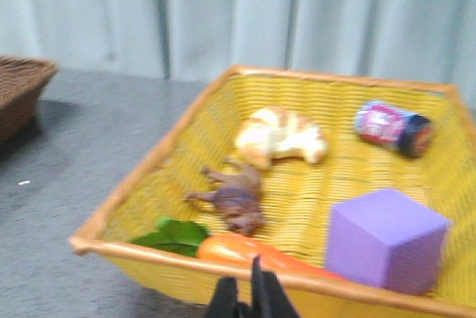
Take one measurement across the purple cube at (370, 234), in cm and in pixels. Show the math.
True span ≈ 8.0 cm
Endpoints: (329, 225), (443, 251)
Span in the image = √((443 − 329)² + (251 − 225)²) = 117 px
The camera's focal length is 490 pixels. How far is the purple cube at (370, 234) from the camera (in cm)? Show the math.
Distance = focal length × true span / span in the image = 490 × 8.0 / 117 = 33.5 cm
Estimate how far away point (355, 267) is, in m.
0.34
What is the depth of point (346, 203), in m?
0.36
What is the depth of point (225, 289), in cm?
10.3
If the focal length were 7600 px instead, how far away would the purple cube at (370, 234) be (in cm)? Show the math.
Distance = focal length × true span / span in the image = 7600 × 8.0 / 117 = 519.7 cm
